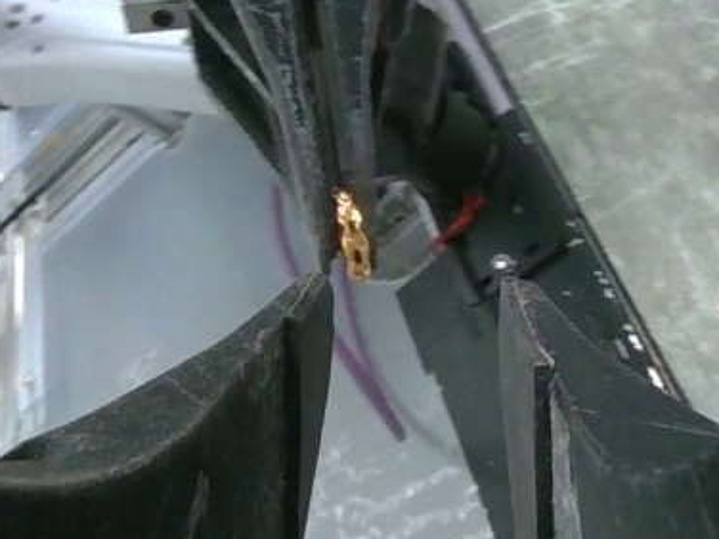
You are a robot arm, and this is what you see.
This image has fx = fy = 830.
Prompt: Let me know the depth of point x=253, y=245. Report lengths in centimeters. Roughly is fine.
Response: 66

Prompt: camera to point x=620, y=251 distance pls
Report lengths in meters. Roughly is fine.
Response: 0.45

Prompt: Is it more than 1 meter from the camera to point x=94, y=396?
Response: No.

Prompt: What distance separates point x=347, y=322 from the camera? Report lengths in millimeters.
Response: 561

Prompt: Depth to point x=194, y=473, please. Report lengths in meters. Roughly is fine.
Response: 0.08

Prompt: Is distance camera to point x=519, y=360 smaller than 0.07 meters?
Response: No.

